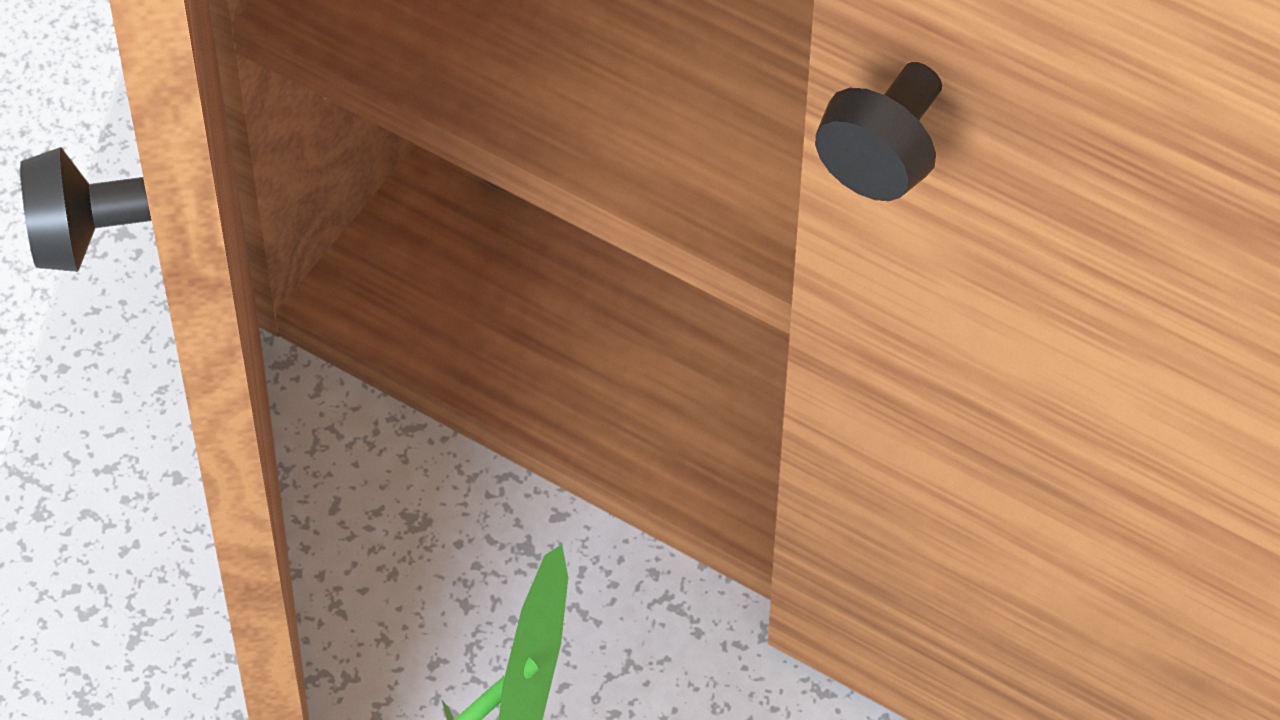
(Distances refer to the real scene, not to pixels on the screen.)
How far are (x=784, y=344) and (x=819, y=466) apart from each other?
0.146 meters

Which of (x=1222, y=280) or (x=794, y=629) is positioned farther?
(x=794, y=629)

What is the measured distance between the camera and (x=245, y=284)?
910mm

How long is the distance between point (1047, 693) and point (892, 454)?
9.5 cm

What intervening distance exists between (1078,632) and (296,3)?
28.0 centimetres

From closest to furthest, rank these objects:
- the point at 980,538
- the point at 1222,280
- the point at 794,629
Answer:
1. the point at 1222,280
2. the point at 980,538
3. the point at 794,629

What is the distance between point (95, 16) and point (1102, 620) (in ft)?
4.658

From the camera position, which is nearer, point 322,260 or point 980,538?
point 980,538

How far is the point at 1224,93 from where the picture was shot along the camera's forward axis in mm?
703

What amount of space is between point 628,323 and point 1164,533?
261mm

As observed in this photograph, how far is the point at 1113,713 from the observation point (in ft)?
3.013

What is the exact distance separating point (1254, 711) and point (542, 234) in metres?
0.306

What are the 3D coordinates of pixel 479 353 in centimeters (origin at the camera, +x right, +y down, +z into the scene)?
(-5.0, -0.2, 104.8)

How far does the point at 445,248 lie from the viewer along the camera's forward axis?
1.071 meters

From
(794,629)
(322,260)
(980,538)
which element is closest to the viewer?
(980,538)

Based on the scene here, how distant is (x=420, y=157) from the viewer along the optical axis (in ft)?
3.582

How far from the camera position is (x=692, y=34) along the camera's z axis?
938 millimetres

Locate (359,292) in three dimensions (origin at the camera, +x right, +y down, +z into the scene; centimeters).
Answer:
(-8.9, -2.1, 106.1)

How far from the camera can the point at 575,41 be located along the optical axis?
3.073 ft

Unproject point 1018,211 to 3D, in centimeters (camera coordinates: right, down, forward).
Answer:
(8.7, -3.4, 77.4)

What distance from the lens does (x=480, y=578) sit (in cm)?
101.8

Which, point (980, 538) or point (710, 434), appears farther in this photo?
point (710, 434)

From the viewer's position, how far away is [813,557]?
948 mm
